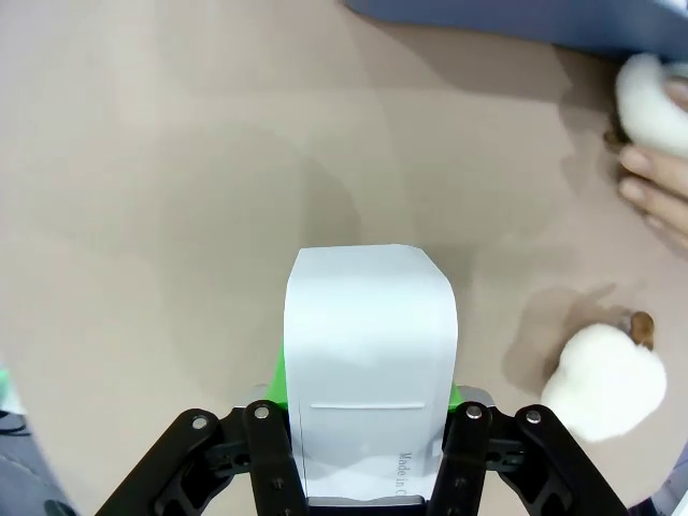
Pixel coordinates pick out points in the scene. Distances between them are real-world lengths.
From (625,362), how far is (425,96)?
18.0cm

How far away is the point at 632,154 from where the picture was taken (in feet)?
0.51

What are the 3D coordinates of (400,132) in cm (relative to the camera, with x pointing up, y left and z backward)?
(6.1, -2.6, -17.3)

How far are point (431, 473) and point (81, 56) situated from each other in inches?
9.59

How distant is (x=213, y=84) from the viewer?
0.16 metres

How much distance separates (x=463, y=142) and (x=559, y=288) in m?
0.10

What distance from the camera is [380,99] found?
169mm

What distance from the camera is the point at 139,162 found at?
169mm

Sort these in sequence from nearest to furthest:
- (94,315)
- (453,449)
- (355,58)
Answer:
(453,449) < (355,58) < (94,315)

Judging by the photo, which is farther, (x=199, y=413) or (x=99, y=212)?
(x=99, y=212)

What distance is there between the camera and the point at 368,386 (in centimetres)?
9.7

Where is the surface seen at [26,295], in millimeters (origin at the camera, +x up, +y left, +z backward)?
(-19, 195, -182)

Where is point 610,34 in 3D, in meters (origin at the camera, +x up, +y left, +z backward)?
(0.101, -0.117, -0.122)

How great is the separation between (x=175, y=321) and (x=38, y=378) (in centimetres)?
12.7

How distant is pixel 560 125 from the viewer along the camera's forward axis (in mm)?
176

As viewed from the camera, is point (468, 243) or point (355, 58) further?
point (468, 243)

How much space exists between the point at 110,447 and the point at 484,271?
0.26 m

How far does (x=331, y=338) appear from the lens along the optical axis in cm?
9.5

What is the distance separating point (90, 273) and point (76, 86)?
102 millimetres

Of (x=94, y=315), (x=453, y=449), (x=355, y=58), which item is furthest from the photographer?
(x=94, y=315)

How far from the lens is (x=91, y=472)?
21.8 centimetres

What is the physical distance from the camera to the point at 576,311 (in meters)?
0.20

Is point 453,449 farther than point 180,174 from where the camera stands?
No
